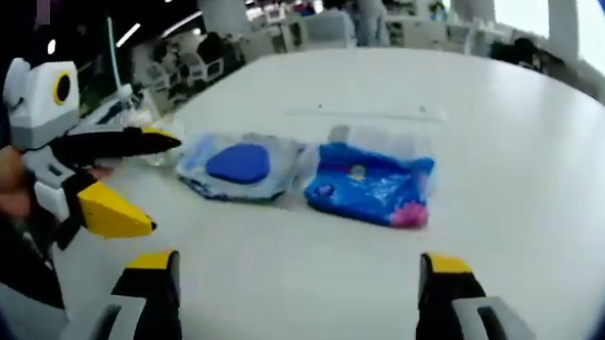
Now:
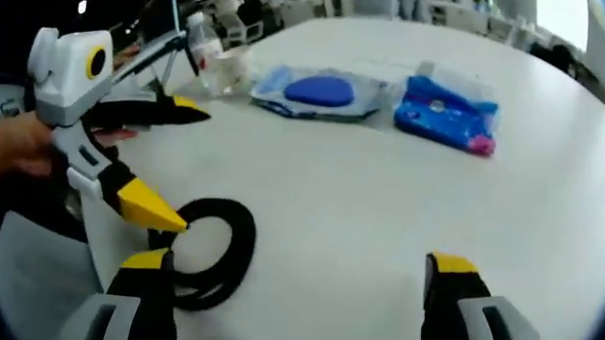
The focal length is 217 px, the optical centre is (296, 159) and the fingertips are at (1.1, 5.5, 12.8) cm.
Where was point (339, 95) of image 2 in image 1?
[255, 169]
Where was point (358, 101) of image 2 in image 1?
[272, 176]
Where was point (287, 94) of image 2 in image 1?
[208, 169]
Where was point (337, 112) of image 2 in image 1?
[248, 194]
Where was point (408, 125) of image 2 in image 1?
[320, 204]
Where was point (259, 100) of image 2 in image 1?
[183, 177]
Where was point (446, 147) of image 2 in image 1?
[367, 225]
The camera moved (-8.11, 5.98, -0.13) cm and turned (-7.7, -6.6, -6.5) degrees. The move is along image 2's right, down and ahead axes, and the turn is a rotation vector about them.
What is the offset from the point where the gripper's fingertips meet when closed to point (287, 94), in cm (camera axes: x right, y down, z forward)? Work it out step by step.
Match in image 1: (208, 169)
Lens distortion: too large to triangulate
Depth ≈ 31.8 cm
Right of the camera ≈ -1.3 cm
Down from the camera ≈ -9.9 cm
From the fingertips = (right, down, depth) - fingertips = (-1.3, -9.9, 31.8) - (1.1, 5.5, 12.8) = (-2.4, -15.4, 19.0) cm
Between the fingers? no
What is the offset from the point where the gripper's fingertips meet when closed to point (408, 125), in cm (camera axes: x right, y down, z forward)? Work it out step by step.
Match in image 1: (320, 204)
Lens distortion: too large to triangulate
Depth ≈ 22.2 cm
Right of the camera ≈ 12.8 cm
Down from the camera ≈ -4.0 cm
From the fingertips = (right, down, depth) - fingertips = (12.8, -4.0, 22.2) - (1.1, 5.5, 12.8) = (11.7, -9.5, 9.4) cm
Between the fingers? no
